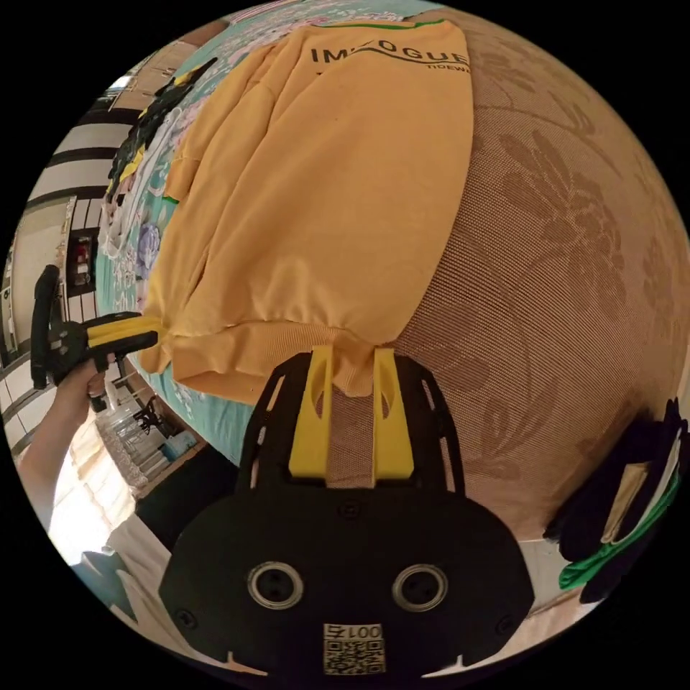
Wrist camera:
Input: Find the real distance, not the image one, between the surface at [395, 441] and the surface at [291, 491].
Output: About 4.0 centimetres.
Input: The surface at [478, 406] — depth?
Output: It's 15.7 centimetres away.
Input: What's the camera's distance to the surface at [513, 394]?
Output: Roughly 14.3 centimetres.
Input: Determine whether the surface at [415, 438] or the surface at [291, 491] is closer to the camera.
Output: That would be the surface at [291, 491].
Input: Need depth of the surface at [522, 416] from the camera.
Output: About 14.7 centimetres.
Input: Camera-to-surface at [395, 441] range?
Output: Somewhere near 6.9 centimetres.
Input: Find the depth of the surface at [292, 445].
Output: 6.7 centimetres.
